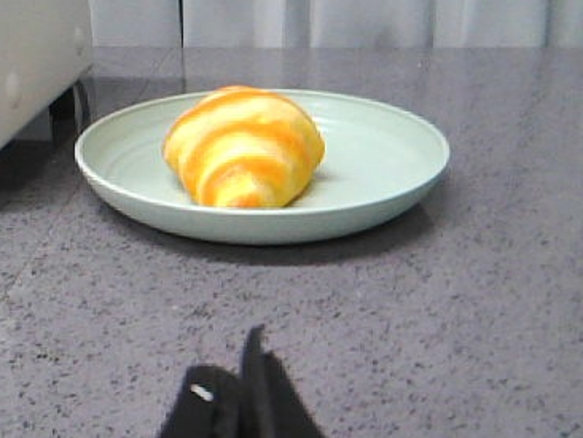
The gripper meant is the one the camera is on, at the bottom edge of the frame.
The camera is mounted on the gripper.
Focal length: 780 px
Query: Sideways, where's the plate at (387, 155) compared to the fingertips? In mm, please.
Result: right 90 mm
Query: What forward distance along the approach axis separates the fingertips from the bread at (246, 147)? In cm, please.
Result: 26.5 cm
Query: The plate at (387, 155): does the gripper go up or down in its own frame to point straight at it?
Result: down
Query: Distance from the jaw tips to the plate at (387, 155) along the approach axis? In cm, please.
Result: 33.3 cm
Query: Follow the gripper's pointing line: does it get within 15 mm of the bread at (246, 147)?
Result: no
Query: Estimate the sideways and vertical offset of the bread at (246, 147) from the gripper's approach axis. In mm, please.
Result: right 7 mm, then down 34 mm
